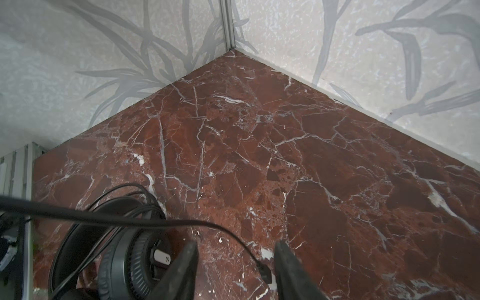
Query: If a caption for this image read 'the plug is on the right, the headphones is on the left', would the caption contain an error?
Result: No.
Query: Does a push to the left in the image carry the headphones toward or away from the plug?
Result: Away from.
